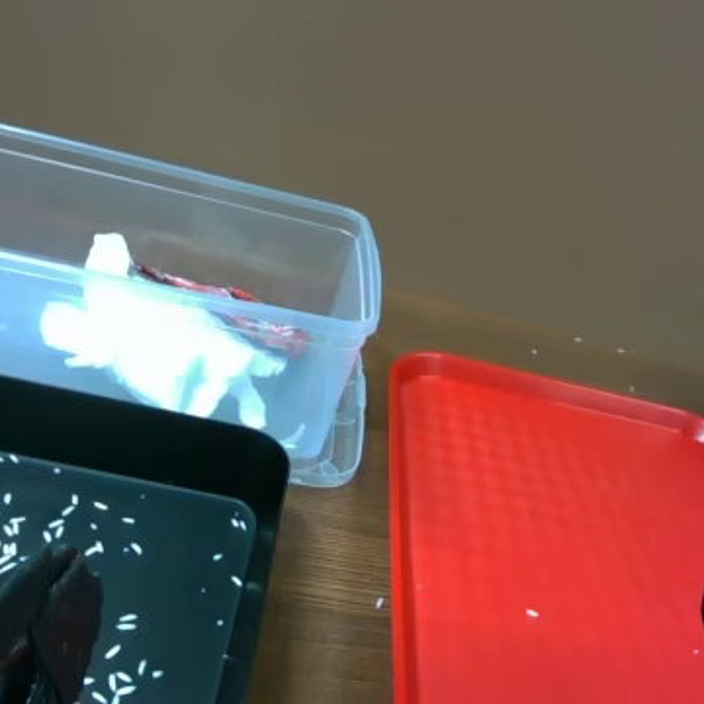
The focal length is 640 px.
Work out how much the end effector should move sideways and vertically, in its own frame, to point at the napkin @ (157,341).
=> Left: 121 mm, then down: 60 mm.
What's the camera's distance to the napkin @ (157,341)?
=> About 314 mm.
